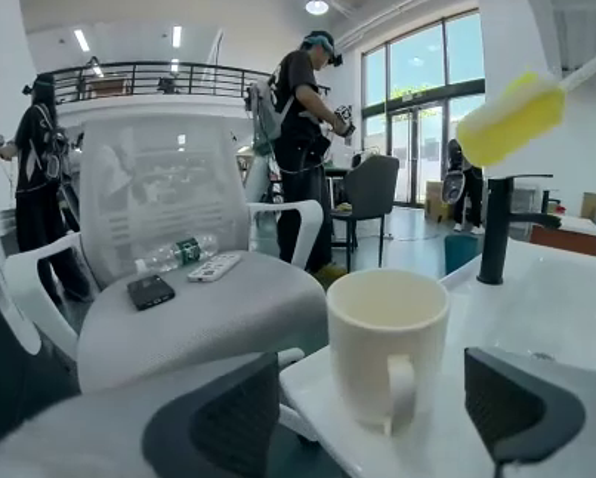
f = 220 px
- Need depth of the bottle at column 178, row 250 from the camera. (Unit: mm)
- 573mm
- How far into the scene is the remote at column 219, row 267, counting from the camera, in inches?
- 20.1in
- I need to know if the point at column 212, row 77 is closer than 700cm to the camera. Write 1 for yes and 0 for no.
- 1
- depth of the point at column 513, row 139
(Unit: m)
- 0.096m
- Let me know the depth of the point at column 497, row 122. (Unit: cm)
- 9.8cm
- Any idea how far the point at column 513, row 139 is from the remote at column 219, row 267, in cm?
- 53.7cm
